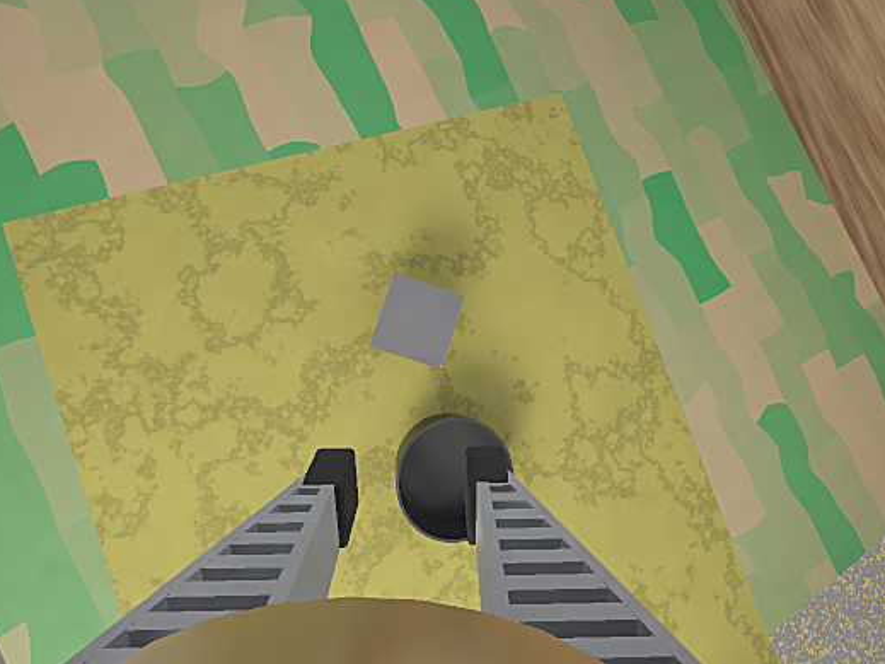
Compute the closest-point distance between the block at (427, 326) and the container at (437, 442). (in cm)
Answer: 3.6
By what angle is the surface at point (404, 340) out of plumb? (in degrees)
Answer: 90
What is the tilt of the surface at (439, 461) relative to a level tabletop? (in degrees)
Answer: 0
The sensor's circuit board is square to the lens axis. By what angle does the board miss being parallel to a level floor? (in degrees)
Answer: 11
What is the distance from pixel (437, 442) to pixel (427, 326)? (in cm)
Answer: 9.7
